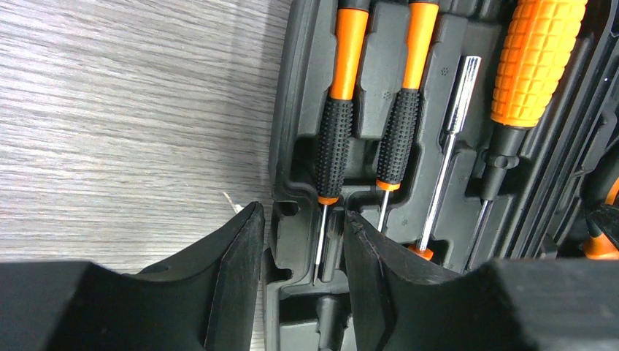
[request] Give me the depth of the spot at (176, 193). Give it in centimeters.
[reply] 14.5 centimetres
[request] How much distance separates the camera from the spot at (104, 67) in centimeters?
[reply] 11.8 centimetres
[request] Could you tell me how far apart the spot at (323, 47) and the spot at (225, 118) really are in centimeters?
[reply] 5.3 centimetres
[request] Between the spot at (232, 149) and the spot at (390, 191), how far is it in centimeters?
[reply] 7.8 centimetres
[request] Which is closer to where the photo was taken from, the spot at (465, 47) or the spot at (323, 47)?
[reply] the spot at (323, 47)
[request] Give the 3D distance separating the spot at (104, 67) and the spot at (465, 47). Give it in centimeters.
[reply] 15.0 centimetres
